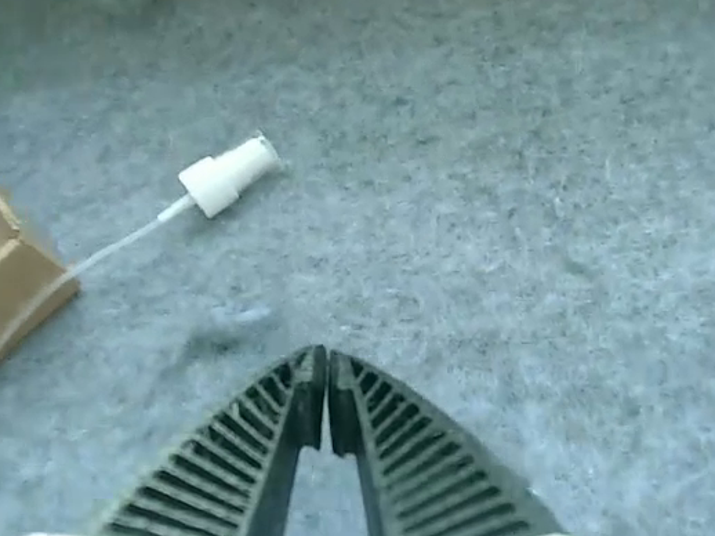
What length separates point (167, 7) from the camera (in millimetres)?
362

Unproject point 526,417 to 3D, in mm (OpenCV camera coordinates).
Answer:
(55, 48, 202)

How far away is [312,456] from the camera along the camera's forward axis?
215 mm

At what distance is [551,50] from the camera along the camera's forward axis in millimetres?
273

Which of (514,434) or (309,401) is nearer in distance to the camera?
(309,401)

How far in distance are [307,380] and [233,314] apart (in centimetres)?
14.7

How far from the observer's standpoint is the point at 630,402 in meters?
0.196

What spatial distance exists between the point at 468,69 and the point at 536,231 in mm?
92

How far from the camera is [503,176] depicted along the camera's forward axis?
24.8 cm

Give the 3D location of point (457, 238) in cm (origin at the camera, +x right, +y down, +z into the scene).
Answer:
(3.9, -1.2, 24.0)

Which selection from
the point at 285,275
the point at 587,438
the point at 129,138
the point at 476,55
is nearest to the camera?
the point at 587,438

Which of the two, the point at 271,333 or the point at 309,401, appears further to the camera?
the point at 271,333

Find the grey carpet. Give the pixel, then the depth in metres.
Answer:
[577, 189], 0.237 metres

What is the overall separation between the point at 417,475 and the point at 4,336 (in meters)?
0.232

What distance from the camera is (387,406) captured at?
4.04 inches

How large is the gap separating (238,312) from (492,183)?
114 mm

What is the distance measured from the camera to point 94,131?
32.5cm

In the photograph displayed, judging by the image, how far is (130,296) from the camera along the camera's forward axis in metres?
0.267
